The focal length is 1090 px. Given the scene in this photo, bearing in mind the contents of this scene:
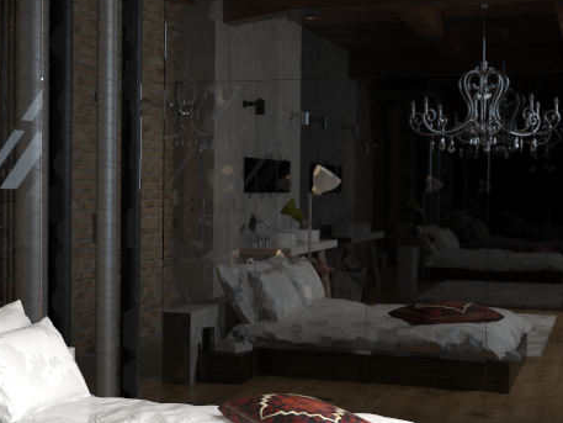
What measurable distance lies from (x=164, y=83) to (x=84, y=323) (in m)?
1.59

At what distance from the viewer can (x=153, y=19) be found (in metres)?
6.64

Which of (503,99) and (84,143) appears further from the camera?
(84,143)

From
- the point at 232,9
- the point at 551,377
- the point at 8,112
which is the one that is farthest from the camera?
the point at 232,9

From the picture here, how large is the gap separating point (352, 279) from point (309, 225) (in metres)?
0.40

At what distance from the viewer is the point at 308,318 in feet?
21.0

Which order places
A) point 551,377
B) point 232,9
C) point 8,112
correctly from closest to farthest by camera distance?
point 8,112 < point 551,377 < point 232,9

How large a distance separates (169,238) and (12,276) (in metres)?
1.28

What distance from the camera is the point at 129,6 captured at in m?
6.68

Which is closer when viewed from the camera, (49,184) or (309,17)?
(309,17)

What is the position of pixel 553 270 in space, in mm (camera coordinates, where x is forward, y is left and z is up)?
(6031, -1450, -317)

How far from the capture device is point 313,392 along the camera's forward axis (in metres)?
6.41

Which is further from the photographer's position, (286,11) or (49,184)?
(49,184)

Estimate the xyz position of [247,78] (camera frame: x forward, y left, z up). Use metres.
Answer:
(6.48, 0.21, 0.79)

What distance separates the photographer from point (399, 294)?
626cm

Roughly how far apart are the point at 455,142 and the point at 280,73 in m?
1.09

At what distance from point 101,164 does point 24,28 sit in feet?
3.61

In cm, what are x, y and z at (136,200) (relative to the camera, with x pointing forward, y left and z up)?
(669, 90, 7)

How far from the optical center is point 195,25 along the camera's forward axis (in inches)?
259

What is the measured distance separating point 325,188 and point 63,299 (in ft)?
6.03

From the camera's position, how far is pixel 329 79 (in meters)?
6.35

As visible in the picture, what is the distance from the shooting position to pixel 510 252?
6091 mm

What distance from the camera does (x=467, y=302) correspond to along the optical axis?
6.16m
